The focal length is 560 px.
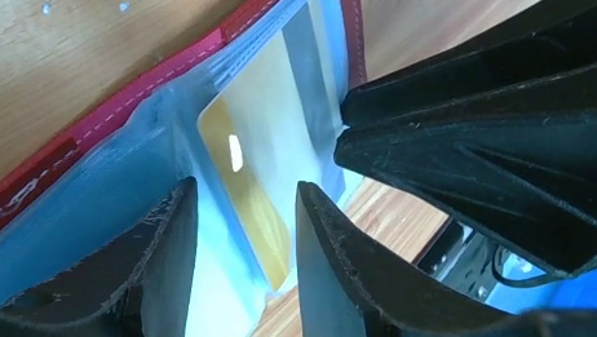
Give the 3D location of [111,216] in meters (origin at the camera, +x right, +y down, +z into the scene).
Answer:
(-0.045, 0.011, 0.131)

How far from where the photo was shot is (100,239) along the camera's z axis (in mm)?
131

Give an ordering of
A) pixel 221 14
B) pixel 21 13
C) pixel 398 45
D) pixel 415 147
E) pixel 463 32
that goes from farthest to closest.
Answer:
pixel 463 32
pixel 398 45
pixel 415 147
pixel 221 14
pixel 21 13

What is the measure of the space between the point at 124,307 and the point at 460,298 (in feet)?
0.147

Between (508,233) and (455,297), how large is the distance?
10.4 cm

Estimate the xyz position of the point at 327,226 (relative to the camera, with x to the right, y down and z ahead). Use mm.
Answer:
(5, 11, 111)

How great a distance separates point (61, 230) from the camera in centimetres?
12.1

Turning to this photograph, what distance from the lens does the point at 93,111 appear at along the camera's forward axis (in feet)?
0.396

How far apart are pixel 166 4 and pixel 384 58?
109mm

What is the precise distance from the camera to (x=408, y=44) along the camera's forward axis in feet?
0.743

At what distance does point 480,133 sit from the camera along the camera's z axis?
0.505 feet

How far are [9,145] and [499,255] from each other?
392 mm

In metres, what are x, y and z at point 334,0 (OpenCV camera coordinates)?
(0.011, -0.051, 0.168)

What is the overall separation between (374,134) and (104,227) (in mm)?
81

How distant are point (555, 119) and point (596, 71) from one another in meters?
0.015

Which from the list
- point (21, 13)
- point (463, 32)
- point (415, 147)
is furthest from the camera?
point (463, 32)

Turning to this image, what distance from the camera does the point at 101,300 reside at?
2.87 inches

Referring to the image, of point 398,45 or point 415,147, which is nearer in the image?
point 415,147

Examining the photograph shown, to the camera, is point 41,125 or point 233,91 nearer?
point 41,125

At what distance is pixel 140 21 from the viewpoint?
0.122m

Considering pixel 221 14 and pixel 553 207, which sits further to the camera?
pixel 553 207

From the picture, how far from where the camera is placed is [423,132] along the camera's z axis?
6.27 inches

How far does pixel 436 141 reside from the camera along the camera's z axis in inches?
6.31
